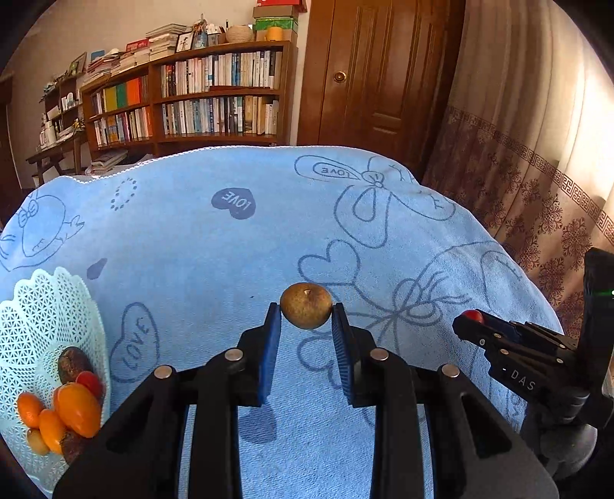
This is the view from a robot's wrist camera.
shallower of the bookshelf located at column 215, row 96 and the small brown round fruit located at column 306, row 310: the small brown round fruit
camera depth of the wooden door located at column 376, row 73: 99 centimetres
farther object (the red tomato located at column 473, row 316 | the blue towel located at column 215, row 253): the blue towel
